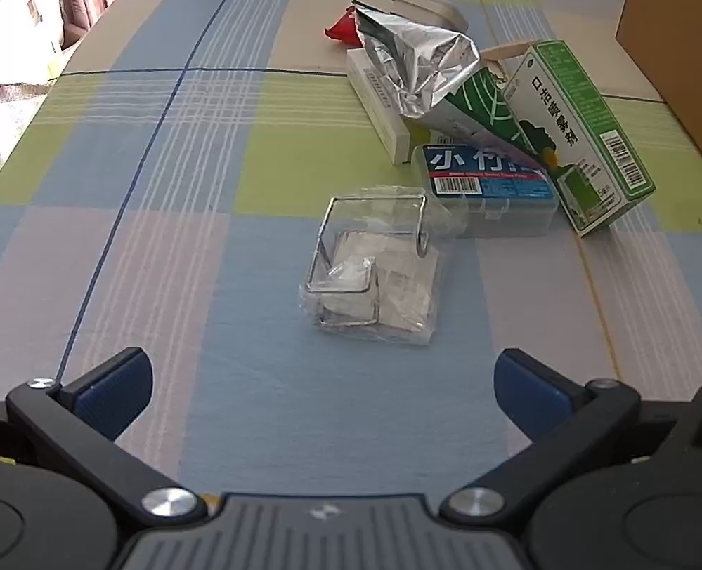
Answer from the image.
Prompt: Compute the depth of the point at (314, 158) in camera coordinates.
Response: 35.0 centimeters.

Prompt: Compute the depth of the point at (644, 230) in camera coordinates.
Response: 32.2 centimeters.

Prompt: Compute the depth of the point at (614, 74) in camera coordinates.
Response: 44.9 centimeters.

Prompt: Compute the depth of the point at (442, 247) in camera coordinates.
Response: 30.5 centimeters.

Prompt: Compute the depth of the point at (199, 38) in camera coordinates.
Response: 44.5 centimeters.

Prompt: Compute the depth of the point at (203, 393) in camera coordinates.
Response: 24.1 centimeters.

